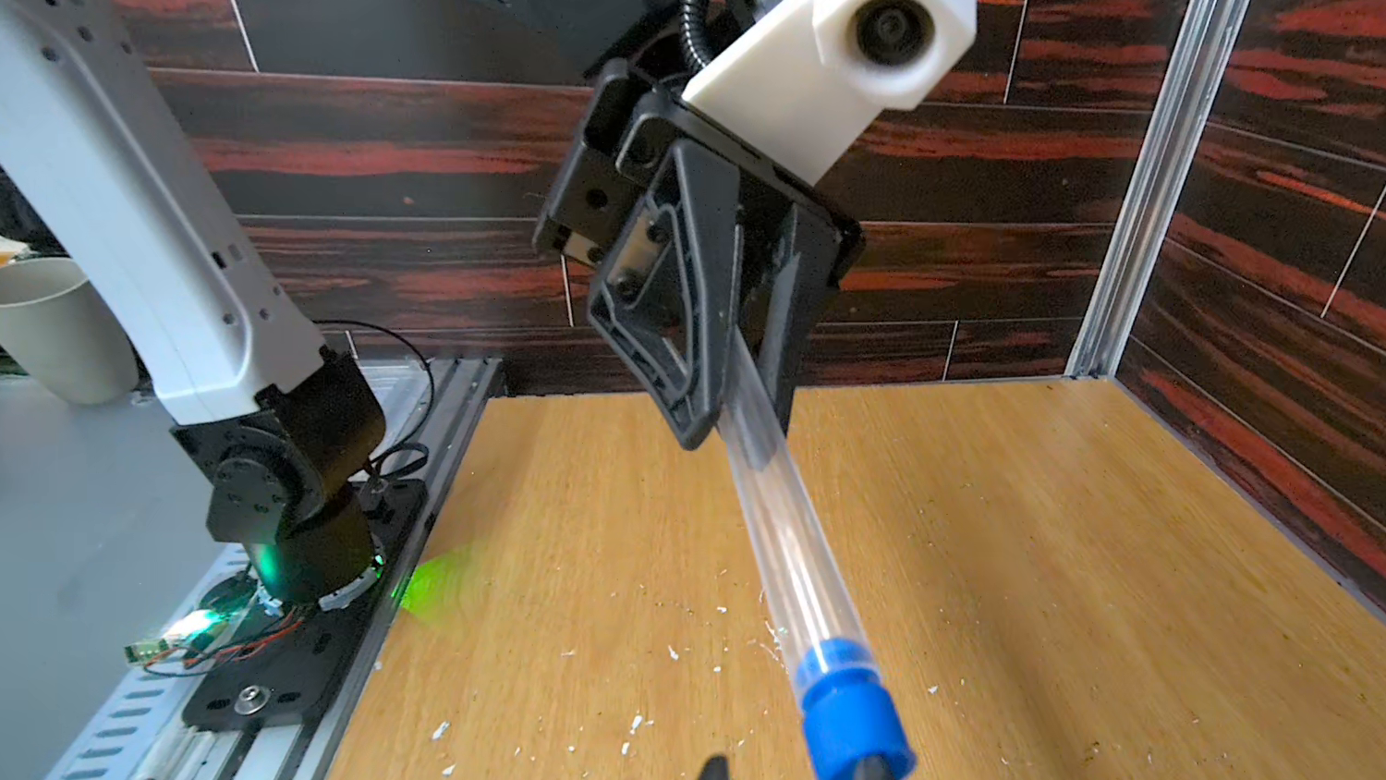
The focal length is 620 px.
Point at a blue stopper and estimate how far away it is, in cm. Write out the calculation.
Pixel: (848, 715)
Edge pixels: (805, 735), (891, 700)
Size in the image = √((891 − 805)² + (735 − 700)²) = 93 px
Real size ≈ 1.5 cm
Depth = focal length × real size ÷ size in the image = 620 × 1.5 ÷ 93 = 10.0 cm
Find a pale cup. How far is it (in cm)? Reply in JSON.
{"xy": [51, 329], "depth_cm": 56.5}
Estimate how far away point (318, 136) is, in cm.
57.9
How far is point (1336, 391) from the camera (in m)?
0.511
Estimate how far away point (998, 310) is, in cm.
76.2
